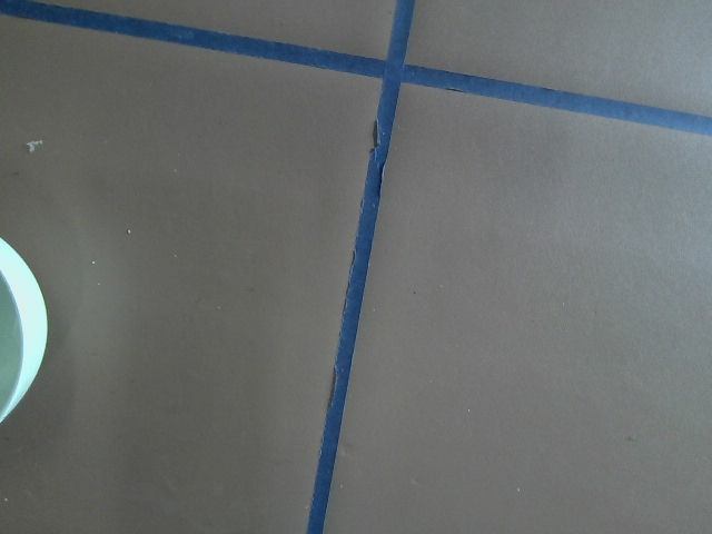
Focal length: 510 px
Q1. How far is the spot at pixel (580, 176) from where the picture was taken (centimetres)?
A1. 29.9

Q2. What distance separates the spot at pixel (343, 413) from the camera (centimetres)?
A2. 31.6

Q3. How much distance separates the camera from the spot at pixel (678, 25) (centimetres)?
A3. 28.9

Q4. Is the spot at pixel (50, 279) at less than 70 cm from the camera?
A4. yes

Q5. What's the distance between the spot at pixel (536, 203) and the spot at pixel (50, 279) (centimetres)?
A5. 29.1

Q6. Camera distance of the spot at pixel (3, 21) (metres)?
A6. 0.287

